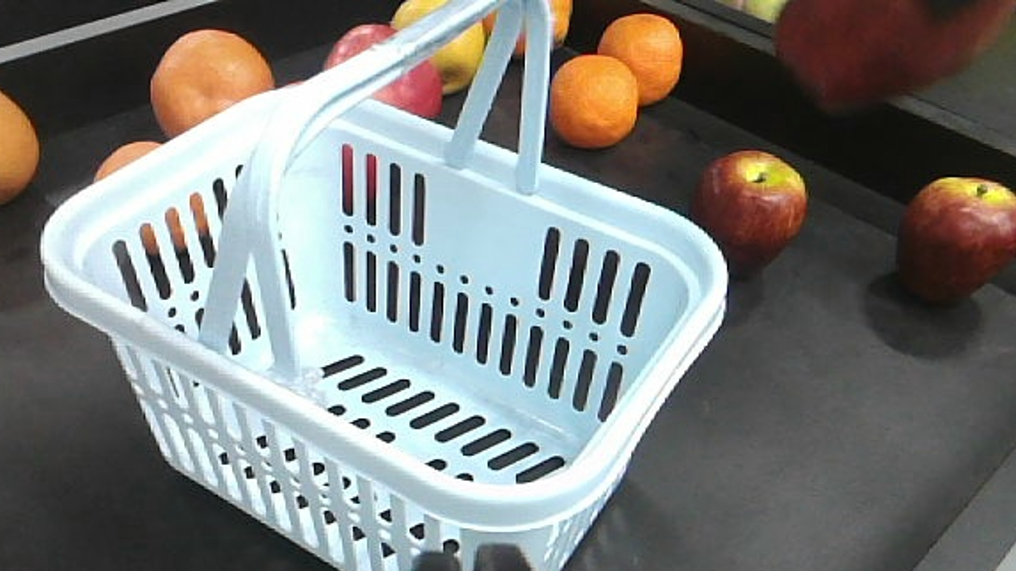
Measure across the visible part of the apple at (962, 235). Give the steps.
Actual size ≈ 7.7 cm
Opposite edges: (962, 178), (962, 297)
Size in the image = 297 - 178 = 119 px
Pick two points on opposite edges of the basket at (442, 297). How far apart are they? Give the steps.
Actual size ≈ 25.3 cm
Opposite edges: (188, 476), (602, 186)
Size in the image = sqrt((602 - 188)^2 + (476 - 186)^2) = 505 px
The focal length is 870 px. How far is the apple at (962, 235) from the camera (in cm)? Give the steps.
Distance = focal length * actual size / size in the image = 870 * 7.7 / 119 = 56.3 cm
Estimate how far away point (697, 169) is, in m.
0.722
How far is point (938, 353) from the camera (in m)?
0.572
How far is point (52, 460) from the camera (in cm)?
48.7
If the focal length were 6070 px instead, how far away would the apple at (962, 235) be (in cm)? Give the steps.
Distance = focal length * actual size / size in the image = 6070 * 7.7 / 119 = 392.8 cm
